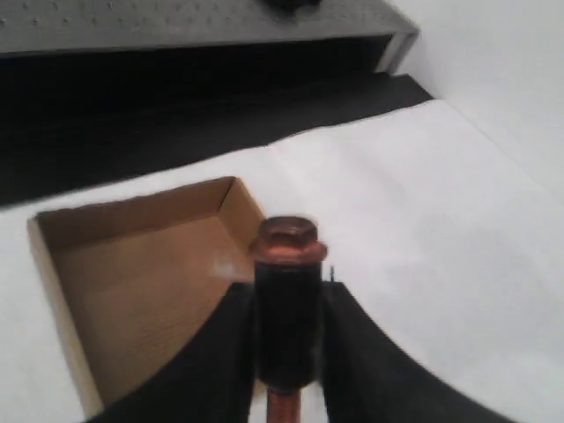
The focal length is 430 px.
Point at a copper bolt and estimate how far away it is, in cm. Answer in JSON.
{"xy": [286, 241], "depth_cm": 10.2}
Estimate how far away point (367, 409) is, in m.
0.064
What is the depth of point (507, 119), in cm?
52.7
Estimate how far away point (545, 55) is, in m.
0.478
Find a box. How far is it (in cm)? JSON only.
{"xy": [137, 269], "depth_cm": 27.6}
